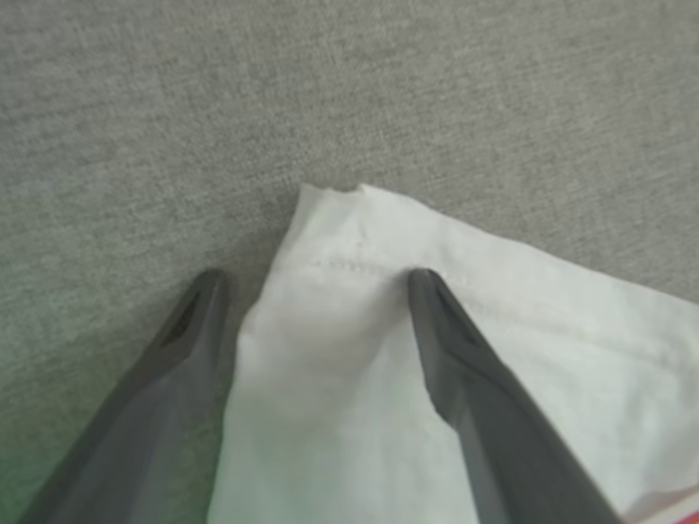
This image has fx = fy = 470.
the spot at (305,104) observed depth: 89mm
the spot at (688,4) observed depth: 116mm
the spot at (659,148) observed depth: 118mm
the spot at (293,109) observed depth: 88mm
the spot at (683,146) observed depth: 119mm
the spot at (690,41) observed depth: 119mm
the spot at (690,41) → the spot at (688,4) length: 9mm
